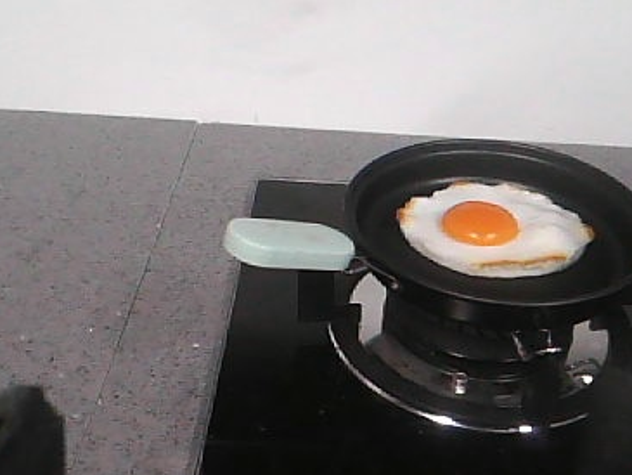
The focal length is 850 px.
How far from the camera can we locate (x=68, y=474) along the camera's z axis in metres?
0.407

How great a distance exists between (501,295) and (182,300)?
212 millimetres

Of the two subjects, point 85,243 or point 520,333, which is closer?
point 520,333

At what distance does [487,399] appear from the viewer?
0.437 meters

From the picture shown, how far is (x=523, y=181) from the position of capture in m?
0.507

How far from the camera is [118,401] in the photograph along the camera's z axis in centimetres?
44.9

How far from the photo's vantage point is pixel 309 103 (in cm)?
71.8

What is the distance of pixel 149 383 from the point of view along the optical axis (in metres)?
0.461

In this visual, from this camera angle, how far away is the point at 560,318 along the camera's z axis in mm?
392

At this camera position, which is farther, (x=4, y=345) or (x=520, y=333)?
(x=4, y=345)

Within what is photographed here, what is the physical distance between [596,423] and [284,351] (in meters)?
0.383

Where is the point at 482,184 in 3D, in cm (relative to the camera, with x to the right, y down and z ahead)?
(9.9, -3.1, 50.2)

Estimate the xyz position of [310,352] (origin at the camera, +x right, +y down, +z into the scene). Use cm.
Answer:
(-0.3, 6.6, 48.1)

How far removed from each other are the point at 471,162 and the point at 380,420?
0.559 ft

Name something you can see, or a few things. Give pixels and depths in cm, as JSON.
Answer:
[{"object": "black frying pan", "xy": [487, 290], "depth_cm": 40.3}, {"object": "missed handle", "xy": [290, 245], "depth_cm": 37.5}]

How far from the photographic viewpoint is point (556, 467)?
0.413 metres

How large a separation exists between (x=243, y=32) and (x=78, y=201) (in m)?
0.191
